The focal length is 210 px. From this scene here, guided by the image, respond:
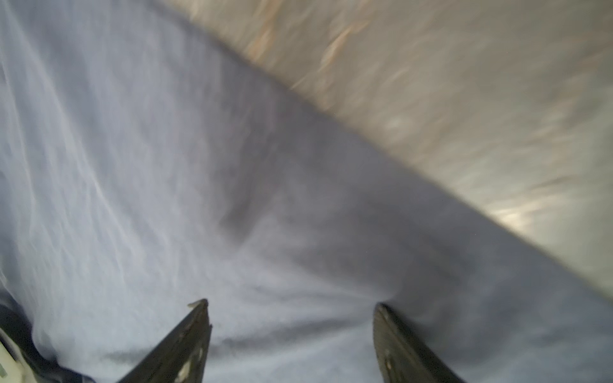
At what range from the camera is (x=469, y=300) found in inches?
3.17

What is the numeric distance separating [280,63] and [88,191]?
172mm

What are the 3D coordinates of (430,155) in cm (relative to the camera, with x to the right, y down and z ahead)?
(4.7, -1.2, 7.4)

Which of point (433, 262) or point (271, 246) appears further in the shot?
point (271, 246)

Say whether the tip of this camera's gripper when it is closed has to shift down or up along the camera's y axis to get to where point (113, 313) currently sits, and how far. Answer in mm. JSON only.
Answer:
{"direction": "down", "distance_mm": 55}

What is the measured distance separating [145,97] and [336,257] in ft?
0.419

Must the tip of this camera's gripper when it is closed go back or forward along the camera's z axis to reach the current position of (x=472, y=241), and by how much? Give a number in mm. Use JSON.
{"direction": "back", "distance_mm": 19}

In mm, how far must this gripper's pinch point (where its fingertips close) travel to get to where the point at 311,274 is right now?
19

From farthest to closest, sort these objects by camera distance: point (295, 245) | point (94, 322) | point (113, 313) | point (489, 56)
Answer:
point (94, 322) > point (113, 313) > point (295, 245) > point (489, 56)

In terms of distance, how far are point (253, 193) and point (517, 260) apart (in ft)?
0.341

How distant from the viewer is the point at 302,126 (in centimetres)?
8.9

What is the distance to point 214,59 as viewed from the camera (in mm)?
97

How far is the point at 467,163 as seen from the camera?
0.071m

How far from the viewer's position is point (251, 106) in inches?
3.77

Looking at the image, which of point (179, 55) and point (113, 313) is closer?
point (179, 55)

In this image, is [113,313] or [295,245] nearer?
[295,245]

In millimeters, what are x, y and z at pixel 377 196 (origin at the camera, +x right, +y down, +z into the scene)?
(33, 2, 84)

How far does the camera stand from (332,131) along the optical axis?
8.5cm

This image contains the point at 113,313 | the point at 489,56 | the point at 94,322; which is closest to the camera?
the point at 489,56

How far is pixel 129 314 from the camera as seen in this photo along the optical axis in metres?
0.184

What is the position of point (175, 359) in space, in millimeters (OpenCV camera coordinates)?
(-37, 49, 67)

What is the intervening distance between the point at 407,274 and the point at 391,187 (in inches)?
1.37

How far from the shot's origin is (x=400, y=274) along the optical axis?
0.088m

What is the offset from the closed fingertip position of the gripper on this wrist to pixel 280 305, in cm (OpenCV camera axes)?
(-0.6, 0.8, 2.3)

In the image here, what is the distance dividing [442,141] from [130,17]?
15.3cm

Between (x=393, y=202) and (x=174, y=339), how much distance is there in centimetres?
9.0

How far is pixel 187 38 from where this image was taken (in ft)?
0.327
